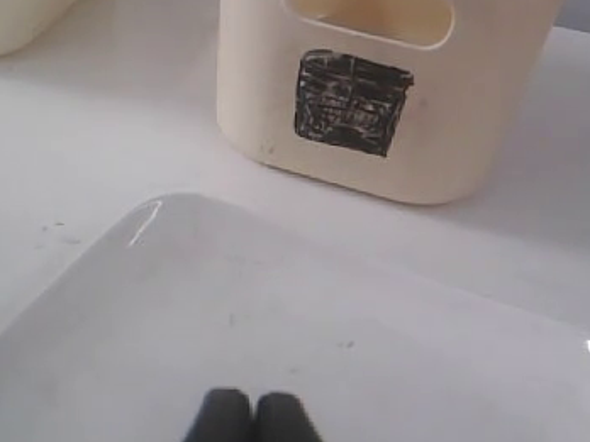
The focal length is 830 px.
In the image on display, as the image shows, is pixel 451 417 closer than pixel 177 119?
Yes

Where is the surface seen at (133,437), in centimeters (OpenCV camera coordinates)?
(-6.2, 8.4, 32.0)

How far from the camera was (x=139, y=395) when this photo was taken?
337 millimetres

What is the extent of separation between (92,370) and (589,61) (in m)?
0.485

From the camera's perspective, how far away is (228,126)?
19.40 inches

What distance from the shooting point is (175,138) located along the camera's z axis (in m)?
0.505

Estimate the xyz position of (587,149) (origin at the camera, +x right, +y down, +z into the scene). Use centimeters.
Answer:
(18.7, -4.6, 54.9)

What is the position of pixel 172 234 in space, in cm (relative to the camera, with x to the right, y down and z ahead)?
(-6.2, 0.7, 41.9)

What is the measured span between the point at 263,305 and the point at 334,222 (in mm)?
83

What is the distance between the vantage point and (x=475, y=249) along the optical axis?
44.7cm

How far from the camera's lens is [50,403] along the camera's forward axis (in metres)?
0.328

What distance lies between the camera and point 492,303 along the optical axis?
401mm

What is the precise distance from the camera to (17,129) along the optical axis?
0.491 meters

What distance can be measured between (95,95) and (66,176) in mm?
97

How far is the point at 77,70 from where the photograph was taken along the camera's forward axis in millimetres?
561

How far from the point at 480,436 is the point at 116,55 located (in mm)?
377

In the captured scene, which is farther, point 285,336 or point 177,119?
point 177,119

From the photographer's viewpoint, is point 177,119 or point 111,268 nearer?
point 111,268

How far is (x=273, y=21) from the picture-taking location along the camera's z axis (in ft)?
1.363

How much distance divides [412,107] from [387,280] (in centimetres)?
8.9
